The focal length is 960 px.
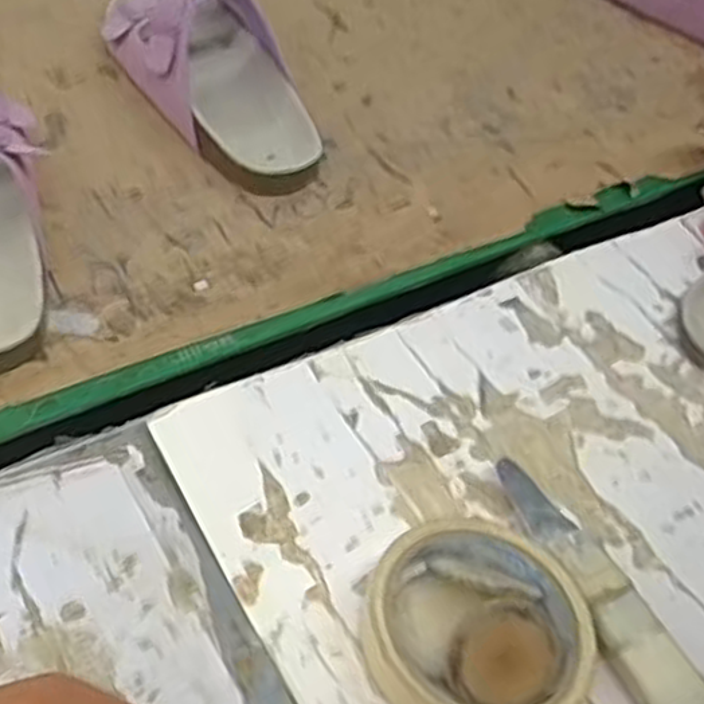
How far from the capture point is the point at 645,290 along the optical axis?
0.583 m

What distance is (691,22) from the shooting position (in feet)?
2.573

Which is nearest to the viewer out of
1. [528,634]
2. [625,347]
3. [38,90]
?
[528,634]

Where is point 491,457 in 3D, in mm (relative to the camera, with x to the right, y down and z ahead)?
(68, 52, 493)

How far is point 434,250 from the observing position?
0.580m

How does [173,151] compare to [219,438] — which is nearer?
[219,438]

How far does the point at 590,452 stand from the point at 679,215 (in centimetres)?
21.7

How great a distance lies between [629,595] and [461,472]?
0.093 m

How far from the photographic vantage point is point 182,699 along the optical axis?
0.382 m

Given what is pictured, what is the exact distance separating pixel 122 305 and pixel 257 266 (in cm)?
8.3

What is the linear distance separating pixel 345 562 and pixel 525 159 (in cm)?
33.2

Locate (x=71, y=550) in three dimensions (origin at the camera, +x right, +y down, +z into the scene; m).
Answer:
(-0.122, 0.086, 0.410)

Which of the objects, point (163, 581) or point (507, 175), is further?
point (507, 175)

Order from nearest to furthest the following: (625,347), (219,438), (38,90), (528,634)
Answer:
(528,634) < (219,438) < (625,347) < (38,90)

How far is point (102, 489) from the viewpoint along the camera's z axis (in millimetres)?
428

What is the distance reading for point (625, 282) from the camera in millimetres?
583

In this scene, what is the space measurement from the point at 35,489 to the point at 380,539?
0.159m

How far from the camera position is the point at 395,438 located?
486 mm

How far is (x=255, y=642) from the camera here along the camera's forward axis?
0.404 metres

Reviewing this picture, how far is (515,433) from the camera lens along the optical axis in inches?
19.86

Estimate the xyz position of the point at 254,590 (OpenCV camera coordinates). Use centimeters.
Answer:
(-4.3, 10.4, 42.0)

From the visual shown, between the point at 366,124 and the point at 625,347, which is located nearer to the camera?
the point at 625,347

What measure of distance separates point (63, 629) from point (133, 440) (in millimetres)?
96
